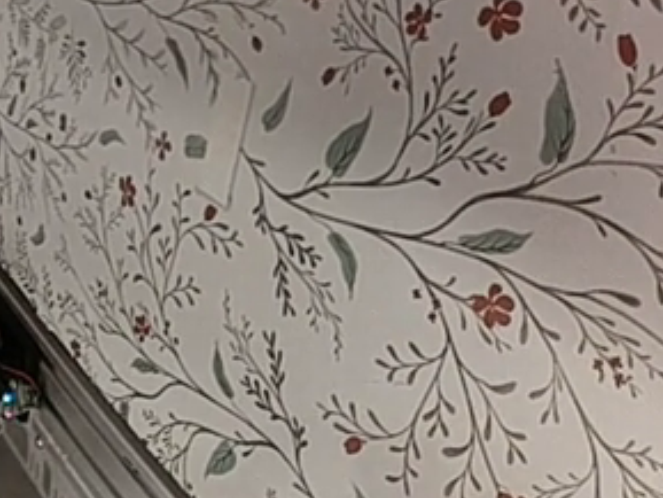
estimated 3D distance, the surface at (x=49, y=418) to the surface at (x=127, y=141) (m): 0.231
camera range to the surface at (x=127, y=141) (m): 0.428
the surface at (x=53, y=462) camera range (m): 0.537
